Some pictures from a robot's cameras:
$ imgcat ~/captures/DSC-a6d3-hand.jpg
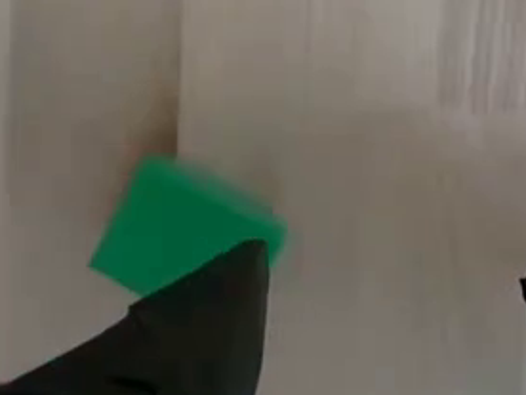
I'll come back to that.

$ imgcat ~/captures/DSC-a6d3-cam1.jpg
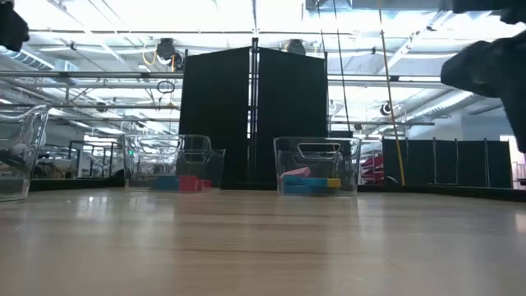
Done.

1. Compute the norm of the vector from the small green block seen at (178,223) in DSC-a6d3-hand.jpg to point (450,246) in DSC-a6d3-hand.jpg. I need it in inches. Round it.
3 inches
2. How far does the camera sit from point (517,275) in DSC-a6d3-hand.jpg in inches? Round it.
6 inches
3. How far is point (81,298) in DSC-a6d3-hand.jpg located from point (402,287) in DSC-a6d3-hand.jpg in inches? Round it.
3 inches
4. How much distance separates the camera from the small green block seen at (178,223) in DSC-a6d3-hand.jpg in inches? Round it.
6 inches
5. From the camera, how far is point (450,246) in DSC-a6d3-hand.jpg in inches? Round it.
6 inches
